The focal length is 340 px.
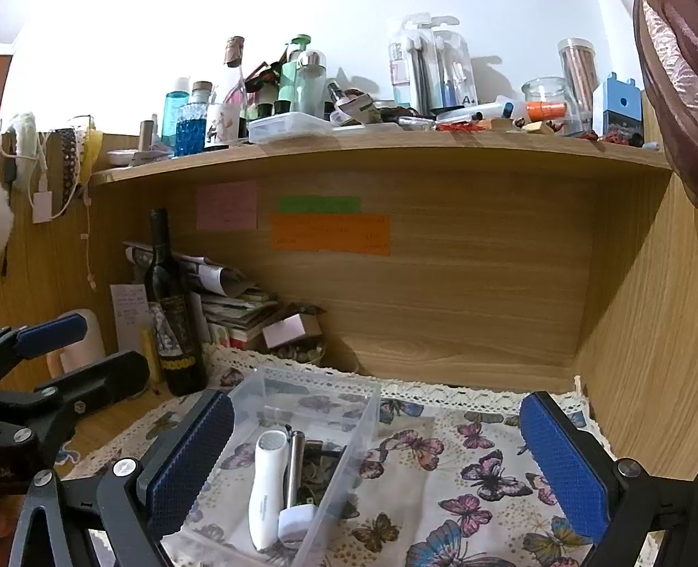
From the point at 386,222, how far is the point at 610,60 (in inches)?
18.99

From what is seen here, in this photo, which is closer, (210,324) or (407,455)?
(407,455)

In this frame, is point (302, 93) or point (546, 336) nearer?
point (302, 93)

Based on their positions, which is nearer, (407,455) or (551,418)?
(551,418)

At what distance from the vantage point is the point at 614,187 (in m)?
0.33

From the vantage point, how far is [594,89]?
0.30 metres

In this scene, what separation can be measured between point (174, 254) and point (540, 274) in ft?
1.84

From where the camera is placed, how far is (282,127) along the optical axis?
0.29 m

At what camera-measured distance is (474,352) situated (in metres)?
0.51

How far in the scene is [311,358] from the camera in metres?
0.53

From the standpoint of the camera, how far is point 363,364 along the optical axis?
0.58m

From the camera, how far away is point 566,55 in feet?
1.04

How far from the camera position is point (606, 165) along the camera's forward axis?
0.25m

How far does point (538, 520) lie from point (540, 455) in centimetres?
26.3

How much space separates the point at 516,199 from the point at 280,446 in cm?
44.6

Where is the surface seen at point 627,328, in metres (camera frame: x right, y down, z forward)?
(0.308, 0.046, 0.285)

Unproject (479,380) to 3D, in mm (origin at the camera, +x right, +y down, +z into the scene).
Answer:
(213, 159, 518)

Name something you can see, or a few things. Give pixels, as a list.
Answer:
- bin [328, 478]
